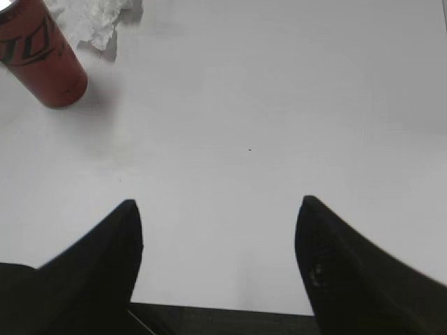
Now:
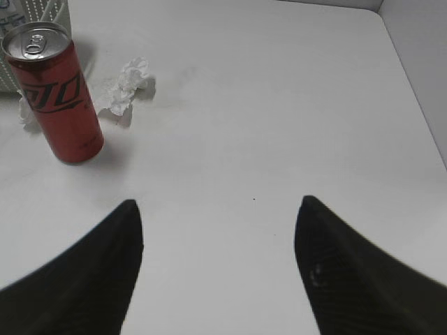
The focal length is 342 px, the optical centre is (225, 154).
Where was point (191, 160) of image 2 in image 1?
[183, 103]
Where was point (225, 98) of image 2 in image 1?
[222, 21]
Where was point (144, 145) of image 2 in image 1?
[133, 84]
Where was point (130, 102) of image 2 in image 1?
[114, 29]
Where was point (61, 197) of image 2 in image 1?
[50, 146]
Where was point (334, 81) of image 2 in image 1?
out of view
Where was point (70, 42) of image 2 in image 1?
out of view
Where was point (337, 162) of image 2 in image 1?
[341, 104]
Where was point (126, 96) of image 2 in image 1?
[109, 22]
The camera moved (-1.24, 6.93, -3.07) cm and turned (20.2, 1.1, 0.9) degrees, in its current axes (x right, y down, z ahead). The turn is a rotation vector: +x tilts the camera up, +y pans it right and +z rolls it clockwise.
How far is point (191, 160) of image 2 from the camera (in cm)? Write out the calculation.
In image 1: (183, 103)
Lens distortion: small
Corrected for the turn = (183, 103) rotated by (-20.2, -1.1, -0.9) degrees = (176, 226)
Parallax in y = 226 − 160 = 66 px
Pixels from centre = 226 − 154 = 72 px
Depth = (focal length × move down − pixels from centre × move ahead) / parallax = (342 × 6.93 − 72 × (-3.07)) / 66 = (2370.06 − (-221.04)) / 66 = 2591.1 / 66 = 39.3 cm
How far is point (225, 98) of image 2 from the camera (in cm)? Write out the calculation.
In image 1: (222, 21)
Lens distortion: small
Corrected for the turn = (222, 21) rotated by (-20.2, -1.1, -0.9) degrees = (215, 148)
Parallax in y = 148 − 98 = 50 px
Pixels from centre = 148 − 154 = -6 px
Depth = (focal length × move down − pixels from centre × move ahead) / parallax = (342 × 6.93 − (-6) × (-3.07)) / 50 = (2370.06 − 18.42) / 50 = 2351.64 / 50 = 47.0 cm
